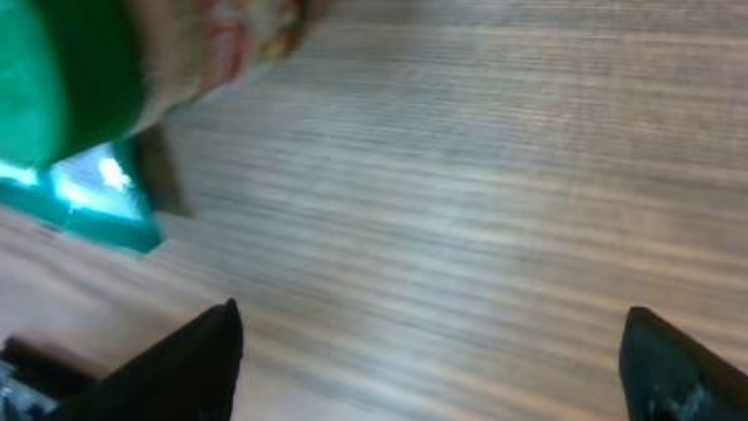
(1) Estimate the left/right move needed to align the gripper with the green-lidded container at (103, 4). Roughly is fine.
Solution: It's 73 millimetres left.
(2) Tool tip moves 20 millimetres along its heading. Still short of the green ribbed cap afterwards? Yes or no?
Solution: yes
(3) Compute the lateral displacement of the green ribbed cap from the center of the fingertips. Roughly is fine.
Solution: 83 millimetres left, roughly.
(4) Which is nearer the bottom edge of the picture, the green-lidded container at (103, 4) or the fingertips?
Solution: The fingertips are nearer the bottom of the picture than the green-lidded container at (103, 4).
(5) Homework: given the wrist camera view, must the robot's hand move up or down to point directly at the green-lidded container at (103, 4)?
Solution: Go up to aim at the green-lidded container at (103, 4).
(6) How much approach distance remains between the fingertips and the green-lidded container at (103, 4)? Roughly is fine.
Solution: Around 47 millimetres forward.
